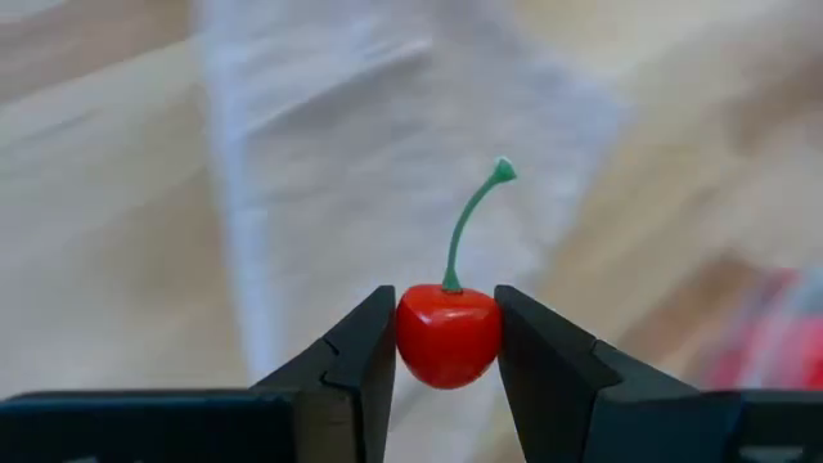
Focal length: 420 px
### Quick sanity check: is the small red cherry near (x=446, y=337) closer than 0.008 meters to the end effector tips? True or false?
false

